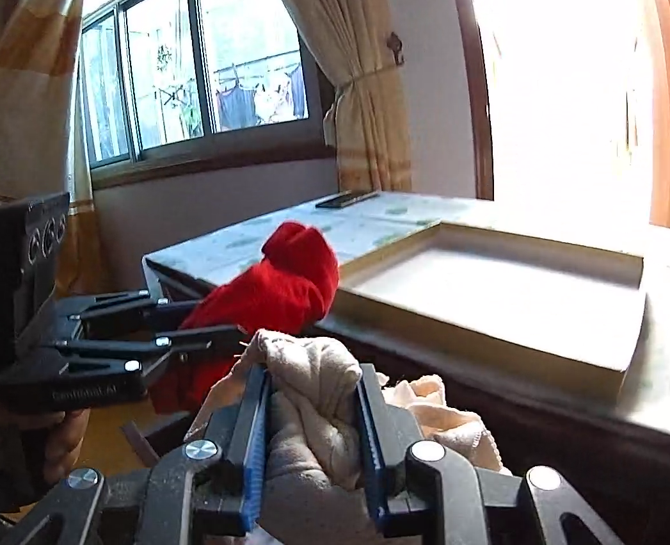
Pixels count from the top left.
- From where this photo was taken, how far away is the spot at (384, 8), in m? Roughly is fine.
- 1.05 m
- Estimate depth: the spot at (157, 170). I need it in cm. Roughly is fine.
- 153 cm
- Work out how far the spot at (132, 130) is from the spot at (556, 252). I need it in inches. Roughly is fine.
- 73 in
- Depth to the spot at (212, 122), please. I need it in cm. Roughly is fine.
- 151 cm
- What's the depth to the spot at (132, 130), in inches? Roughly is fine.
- 64 in
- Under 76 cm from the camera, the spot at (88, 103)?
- no
